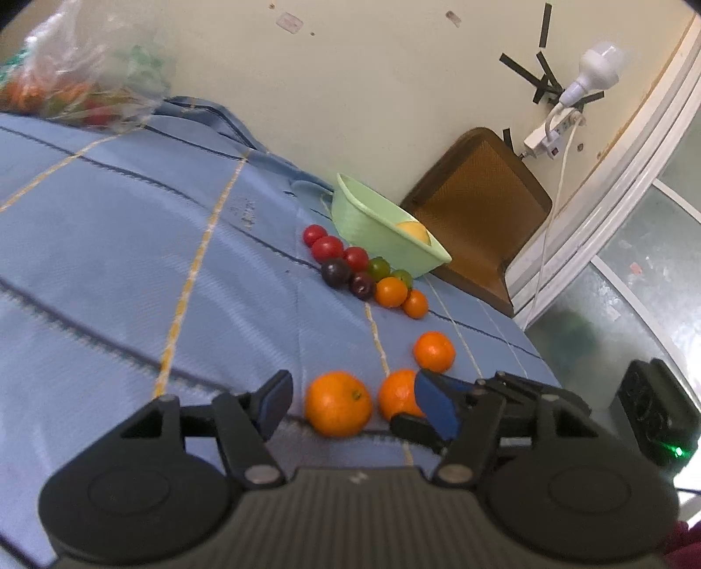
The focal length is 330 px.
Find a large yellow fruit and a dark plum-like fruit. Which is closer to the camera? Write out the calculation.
Large yellow fruit: pixel (419, 233), depth: about 42.3 cm
Dark plum-like fruit: pixel (334, 269), depth: about 28.1 cm
Comparison: 28.1 < 42.3
Answer: dark plum-like fruit
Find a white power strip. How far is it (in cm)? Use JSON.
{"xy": [536, 145], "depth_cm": 51.5}
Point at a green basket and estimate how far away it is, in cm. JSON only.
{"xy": [366, 218], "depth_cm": 36.6}
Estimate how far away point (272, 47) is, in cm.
34.7
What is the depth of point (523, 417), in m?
0.085
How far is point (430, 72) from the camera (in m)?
0.424
